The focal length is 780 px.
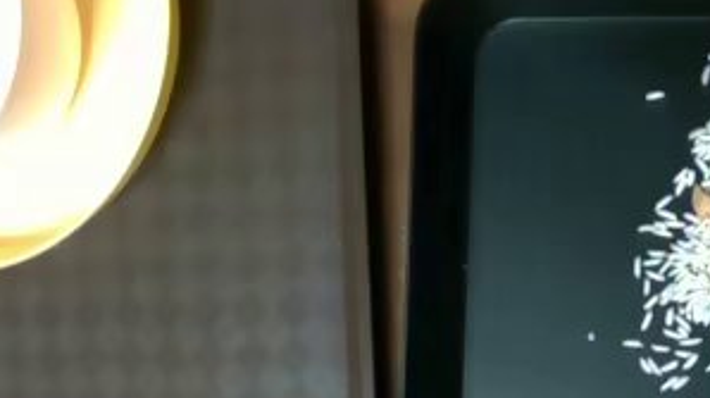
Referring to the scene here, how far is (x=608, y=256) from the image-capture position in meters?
0.249

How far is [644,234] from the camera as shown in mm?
244

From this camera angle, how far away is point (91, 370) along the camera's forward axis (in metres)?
0.319

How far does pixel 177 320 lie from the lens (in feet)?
1.003

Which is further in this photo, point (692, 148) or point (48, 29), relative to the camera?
point (48, 29)

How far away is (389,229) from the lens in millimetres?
277

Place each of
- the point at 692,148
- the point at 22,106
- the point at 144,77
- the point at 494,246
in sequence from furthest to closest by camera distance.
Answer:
1. the point at 144,77
2. the point at 22,106
3. the point at 494,246
4. the point at 692,148

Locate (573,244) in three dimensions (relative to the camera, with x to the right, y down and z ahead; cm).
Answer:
(7.4, 1.5, 25.3)

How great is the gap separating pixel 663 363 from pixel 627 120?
81mm

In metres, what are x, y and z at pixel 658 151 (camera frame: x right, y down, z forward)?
(0.100, -0.016, 0.244)

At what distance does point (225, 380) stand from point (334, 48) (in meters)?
0.130

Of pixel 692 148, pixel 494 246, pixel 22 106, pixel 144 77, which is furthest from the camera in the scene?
pixel 144 77

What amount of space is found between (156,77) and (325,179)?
2.98 inches

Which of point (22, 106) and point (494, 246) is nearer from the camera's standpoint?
point (494, 246)

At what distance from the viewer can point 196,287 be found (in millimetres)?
303

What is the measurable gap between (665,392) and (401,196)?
4.43 inches

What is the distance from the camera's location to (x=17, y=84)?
279mm

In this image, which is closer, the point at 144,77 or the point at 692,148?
the point at 692,148

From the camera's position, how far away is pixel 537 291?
0.257 m

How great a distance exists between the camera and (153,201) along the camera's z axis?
31.0cm

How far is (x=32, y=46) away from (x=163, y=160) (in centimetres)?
5.8

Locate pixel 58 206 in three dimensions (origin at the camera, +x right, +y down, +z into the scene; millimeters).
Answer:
(-114, 4, 321)

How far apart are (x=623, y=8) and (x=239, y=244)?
0.160 m
